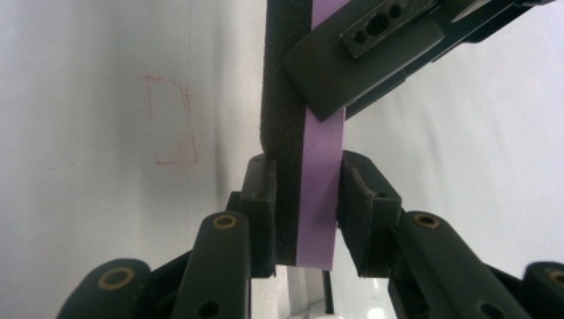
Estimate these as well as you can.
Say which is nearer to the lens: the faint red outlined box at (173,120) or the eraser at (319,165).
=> The eraser
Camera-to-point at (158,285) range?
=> About 2.5 inches
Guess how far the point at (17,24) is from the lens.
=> About 4.0 inches
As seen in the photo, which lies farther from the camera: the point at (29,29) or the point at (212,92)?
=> The point at (212,92)
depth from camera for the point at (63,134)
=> About 4.2 inches
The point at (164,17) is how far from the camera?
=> About 6.2 inches
